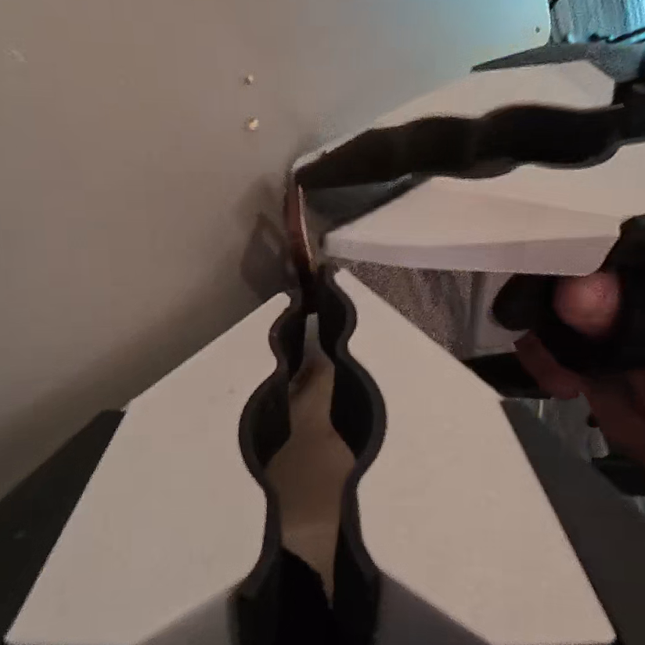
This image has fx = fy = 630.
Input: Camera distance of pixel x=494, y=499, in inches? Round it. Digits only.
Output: 3
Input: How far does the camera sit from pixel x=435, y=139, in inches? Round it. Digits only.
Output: 7
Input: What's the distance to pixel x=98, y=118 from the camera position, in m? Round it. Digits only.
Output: 0.12
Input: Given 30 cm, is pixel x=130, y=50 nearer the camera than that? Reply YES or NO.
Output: YES
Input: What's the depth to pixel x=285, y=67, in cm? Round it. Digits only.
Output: 17
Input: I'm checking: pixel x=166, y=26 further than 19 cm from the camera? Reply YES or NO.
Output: NO
